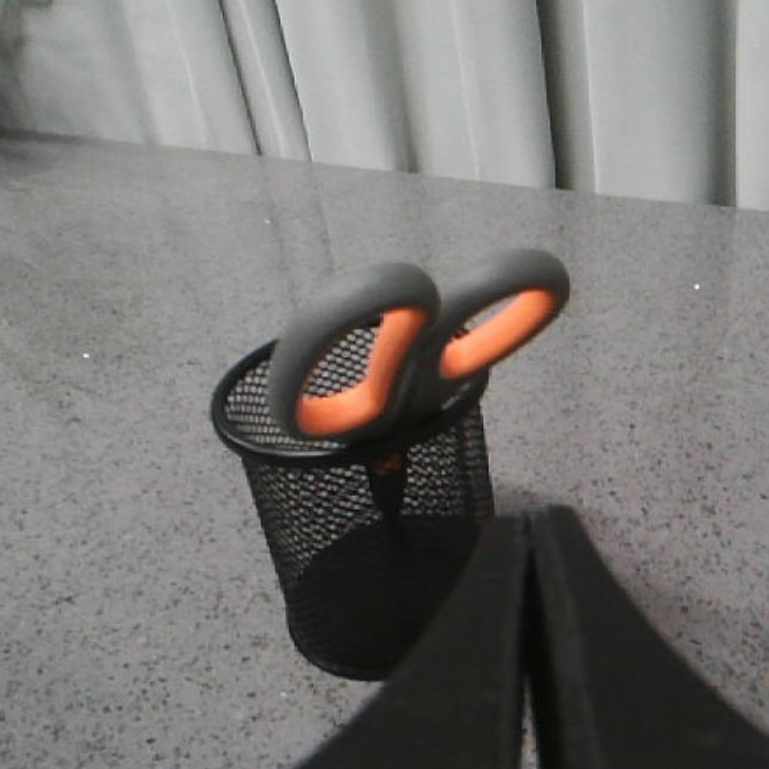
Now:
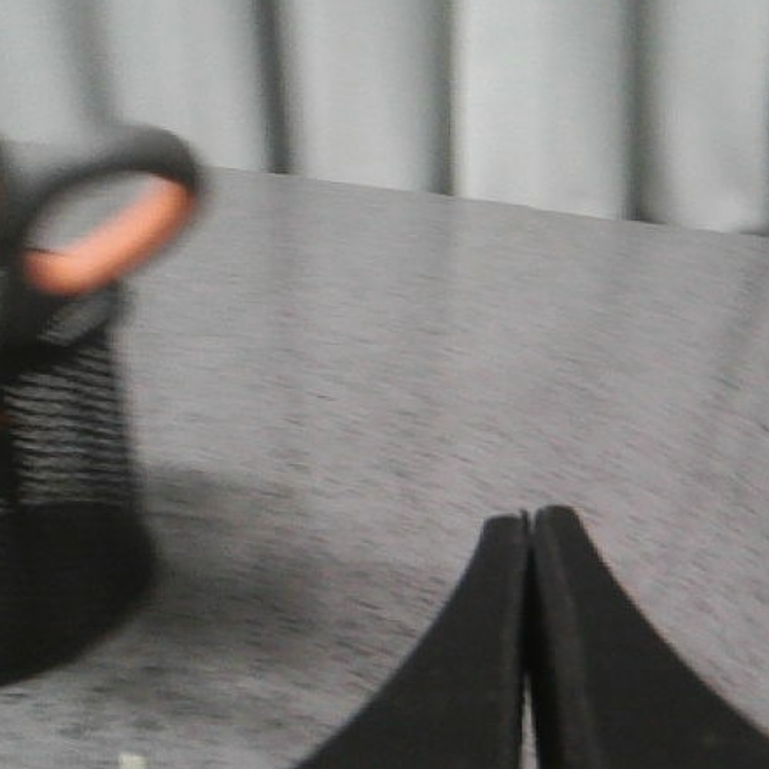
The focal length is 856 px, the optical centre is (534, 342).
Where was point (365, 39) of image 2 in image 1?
[648, 59]
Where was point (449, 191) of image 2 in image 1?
[729, 202]
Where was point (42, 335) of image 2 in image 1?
[443, 405]
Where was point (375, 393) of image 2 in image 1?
[673, 422]
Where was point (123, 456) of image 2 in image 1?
[490, 498]
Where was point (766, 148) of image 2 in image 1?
out of view
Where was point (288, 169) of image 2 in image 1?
[569, 183]
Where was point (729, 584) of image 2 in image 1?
out of view
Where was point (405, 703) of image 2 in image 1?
on the gripper
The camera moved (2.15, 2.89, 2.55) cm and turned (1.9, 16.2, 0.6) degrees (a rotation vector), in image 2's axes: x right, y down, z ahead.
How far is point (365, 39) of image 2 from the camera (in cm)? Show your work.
Same point in image 1: (648, 59)
Lens distortion: small
Without the rotation = (648, 59) rotated by (-1.9, -16.2, -0.6) degrees = (402, 90)
Disparity in y = 90 - 39 = 51 px
Pixels from centre = 90 - 342 = -252 px
Depth = (focal length * move down - pixels from centre * move ahead) / disparity = (856 * 2.89 - (-252) * 2.55) / 51 = (2473.84 - (-642.6)) / 51 = 3116.44 / 51 = 61.1 cm
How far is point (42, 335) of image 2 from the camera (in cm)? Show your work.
Same point in image 1: (443, 405)
Lens distortion: small
Without the rotation = (443, 405) rotated by (-1.9, -16.2, -0.6) degrees = (184, 442)
Disparity in x = 184 - 42 = 142 px
Pixels from centre = 184 - 534 = -350 px
Depth = (focal length * move right - pixels from centre * move ahead) / disparity = (856 * 2.15 - (-350) * 2.55) / 142 = (1840.4 - (-892.5)) / 142 = 2732.9 / 142 = 19.2 cm
